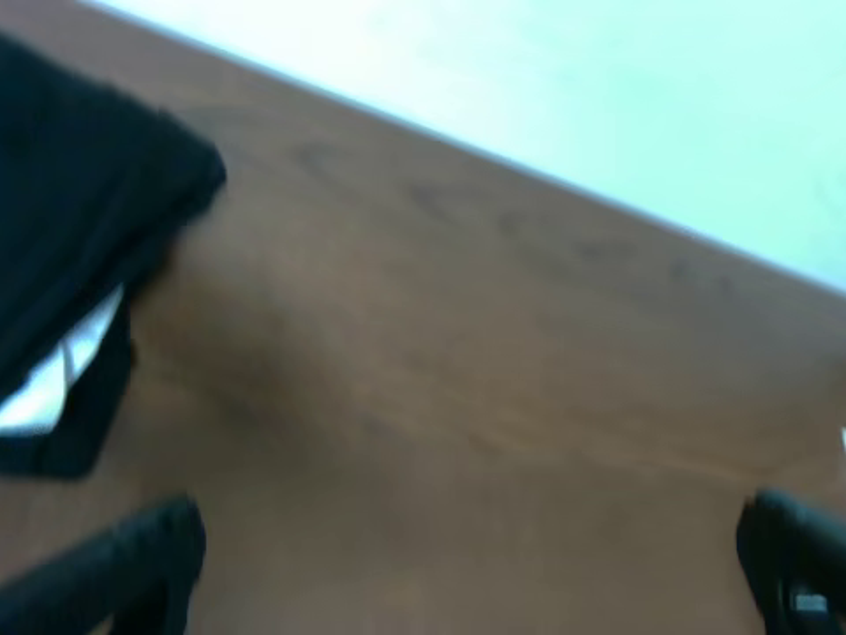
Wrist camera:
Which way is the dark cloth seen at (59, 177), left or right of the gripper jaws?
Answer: I'd say left.
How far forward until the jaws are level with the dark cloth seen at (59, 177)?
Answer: 20.4 cm or so.
